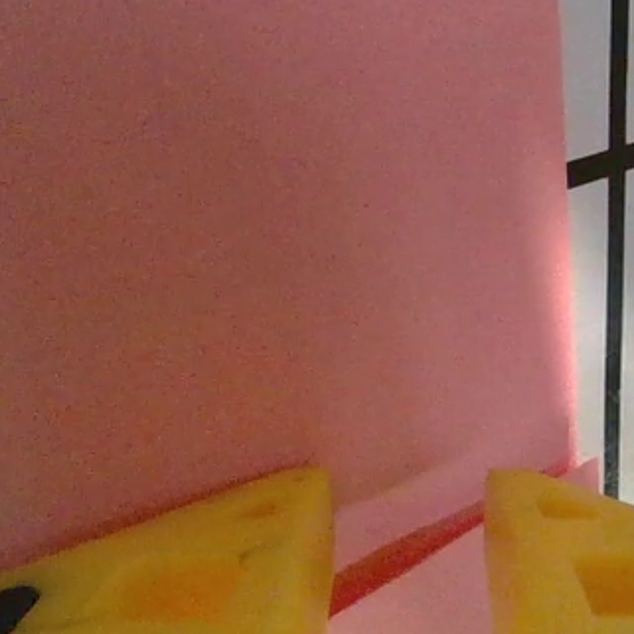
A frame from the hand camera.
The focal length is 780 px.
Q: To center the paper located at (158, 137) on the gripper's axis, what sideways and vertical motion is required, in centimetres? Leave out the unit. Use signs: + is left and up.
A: (+2, +5)
